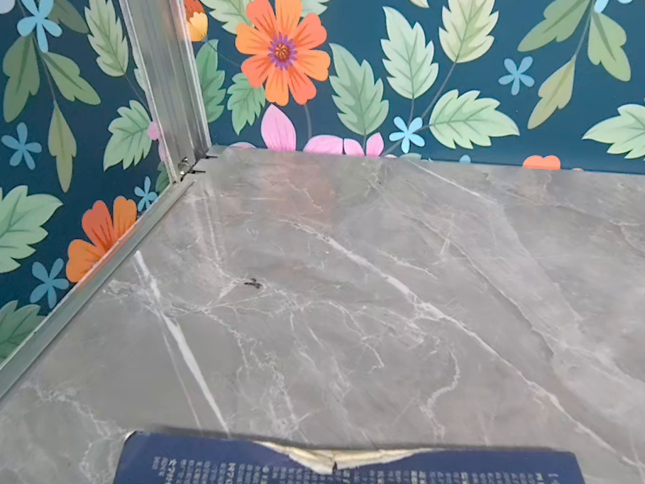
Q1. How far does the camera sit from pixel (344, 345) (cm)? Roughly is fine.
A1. 26 centimeters

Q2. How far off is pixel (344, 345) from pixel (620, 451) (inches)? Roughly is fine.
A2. 5 inches

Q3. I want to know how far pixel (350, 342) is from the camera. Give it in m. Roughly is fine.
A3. 0.26 meters

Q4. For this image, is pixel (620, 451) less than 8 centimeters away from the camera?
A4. No

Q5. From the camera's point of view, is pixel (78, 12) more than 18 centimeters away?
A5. Yes

